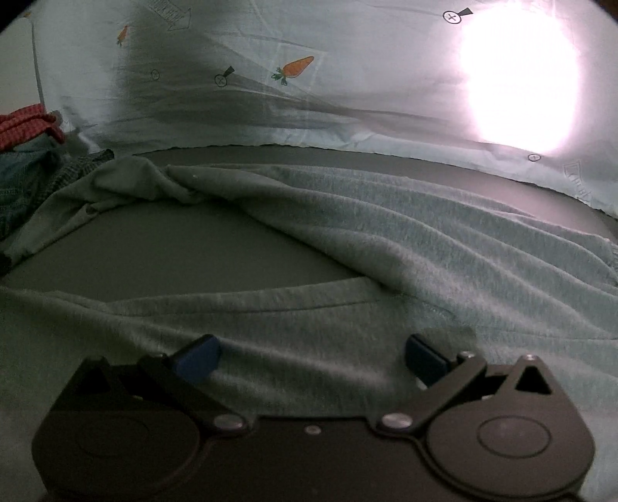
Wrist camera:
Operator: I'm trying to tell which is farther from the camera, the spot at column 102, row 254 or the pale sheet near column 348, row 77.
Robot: The pale sheet near column 348, row 77.
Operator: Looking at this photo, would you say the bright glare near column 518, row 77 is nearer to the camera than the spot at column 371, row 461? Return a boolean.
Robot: False
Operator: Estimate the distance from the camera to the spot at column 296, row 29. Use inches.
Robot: Roughly 13.2 inches.
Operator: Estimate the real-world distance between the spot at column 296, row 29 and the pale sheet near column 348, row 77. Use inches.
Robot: Roughly 4.8 inches.
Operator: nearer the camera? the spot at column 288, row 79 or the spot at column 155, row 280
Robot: The spot at column 155, row 280.
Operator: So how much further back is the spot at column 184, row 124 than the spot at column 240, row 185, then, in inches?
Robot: Roughly 7.6 inches.
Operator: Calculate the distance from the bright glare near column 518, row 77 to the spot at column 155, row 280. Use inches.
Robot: Roughly 22.0 inches.
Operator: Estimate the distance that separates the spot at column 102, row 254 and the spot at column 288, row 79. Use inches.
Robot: Roughly 15.0 inches.
